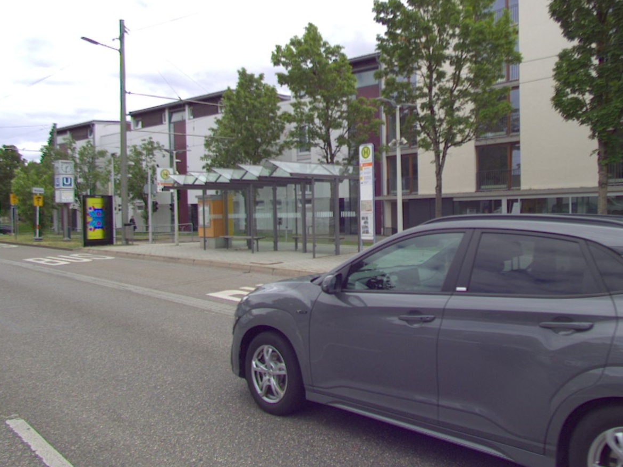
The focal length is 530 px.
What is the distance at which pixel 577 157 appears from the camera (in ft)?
77.8

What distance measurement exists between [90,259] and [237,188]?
20.0ft

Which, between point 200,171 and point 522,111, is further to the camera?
point 200,171

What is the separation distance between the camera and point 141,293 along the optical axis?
1172 cm

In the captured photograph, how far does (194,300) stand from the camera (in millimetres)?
10320

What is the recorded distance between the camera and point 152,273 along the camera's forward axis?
49.2 ft

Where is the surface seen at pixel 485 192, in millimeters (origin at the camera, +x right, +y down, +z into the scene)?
(9166, -2089, 27288)

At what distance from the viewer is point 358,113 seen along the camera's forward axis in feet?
86.9

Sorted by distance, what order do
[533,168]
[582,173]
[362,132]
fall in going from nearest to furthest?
[582,173], [533,168], [362,132]

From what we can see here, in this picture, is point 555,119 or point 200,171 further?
point 200,171

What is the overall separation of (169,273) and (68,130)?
49.6m

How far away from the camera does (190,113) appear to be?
149ft

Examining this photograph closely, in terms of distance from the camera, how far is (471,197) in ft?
87.4

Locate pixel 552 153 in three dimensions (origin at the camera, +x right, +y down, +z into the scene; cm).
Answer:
(1152, -371, 2461)

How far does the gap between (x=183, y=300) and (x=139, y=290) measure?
82.6 inches

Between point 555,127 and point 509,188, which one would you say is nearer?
point 555,127

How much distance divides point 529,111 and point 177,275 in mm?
19352

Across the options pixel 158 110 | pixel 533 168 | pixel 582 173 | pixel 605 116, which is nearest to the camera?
pixel 605 116

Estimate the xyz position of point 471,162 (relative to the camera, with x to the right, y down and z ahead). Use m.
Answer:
(8.64, -3.72, 27.95)

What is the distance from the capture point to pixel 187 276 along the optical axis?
13904mm

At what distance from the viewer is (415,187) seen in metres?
34.3

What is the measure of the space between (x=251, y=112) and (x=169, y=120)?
20.1 m

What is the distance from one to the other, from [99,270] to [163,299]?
23.1 feet
